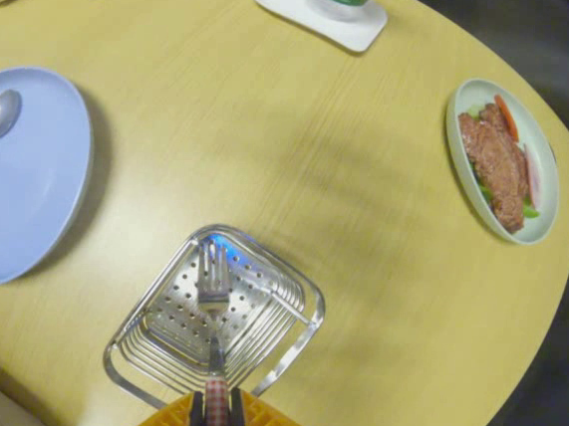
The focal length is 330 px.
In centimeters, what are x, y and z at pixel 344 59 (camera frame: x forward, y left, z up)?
(29.4, -6.7, 18.0)

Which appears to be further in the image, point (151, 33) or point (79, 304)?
point (151, 33)

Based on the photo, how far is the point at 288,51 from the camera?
283 millimetres

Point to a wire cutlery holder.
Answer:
(276, 296)

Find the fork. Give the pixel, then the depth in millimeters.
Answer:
[213,296], 196 millimeters

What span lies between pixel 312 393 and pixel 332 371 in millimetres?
30

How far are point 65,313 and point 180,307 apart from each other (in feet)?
0.345

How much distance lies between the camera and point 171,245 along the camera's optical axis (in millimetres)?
239

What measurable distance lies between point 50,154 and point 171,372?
0.765ft

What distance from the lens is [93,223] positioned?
22.8 cm

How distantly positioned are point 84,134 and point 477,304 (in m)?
0.412

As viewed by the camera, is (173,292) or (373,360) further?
(373,360)

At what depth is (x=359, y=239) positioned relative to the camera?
273mm

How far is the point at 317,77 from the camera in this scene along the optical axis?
0.284m

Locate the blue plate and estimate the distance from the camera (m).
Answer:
(47, 176), 0.213 m

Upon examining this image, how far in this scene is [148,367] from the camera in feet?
0.720

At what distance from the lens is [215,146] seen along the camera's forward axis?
0.842 ft

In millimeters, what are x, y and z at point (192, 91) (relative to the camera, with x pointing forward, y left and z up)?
(258, 73, 124)

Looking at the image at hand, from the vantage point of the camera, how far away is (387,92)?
299 mm

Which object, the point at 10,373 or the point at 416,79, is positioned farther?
the point at 416,79
